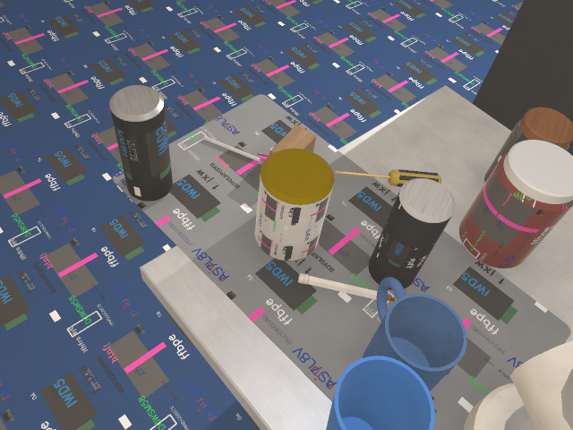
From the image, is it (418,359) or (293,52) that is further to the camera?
(293,52)

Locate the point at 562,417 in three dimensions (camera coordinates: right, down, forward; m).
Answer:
(0.192, 0.141, 0.361)

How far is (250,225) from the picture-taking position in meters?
0.60

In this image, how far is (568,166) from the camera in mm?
523

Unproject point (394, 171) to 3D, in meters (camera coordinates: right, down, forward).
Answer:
(0.135, -0.055, 0.651)

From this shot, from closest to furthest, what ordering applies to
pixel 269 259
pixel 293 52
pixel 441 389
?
1. pixel 441 389
2. pixel 269 259
3. pixel 293 52

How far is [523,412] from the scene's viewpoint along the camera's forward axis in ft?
1.42

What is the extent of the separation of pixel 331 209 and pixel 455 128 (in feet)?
0.82

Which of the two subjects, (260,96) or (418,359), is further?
(260,96)

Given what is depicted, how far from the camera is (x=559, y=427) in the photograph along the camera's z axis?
363 mm

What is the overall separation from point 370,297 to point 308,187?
0.473ft

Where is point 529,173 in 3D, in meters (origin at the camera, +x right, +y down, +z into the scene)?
(0.240, -0.041, 0.511)

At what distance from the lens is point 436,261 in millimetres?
600

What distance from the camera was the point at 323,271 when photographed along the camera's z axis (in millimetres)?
575

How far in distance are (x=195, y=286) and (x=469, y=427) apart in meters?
0.30

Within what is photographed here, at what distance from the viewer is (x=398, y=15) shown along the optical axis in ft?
7.11

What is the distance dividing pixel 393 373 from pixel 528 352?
0.22 m

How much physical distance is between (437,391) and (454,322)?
91 millimetres

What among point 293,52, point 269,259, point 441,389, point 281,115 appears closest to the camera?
point 441,389

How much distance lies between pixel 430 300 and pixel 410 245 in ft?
0.19

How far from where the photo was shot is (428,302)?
0.47m

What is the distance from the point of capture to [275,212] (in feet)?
1.68

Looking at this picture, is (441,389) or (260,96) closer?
(441,389)
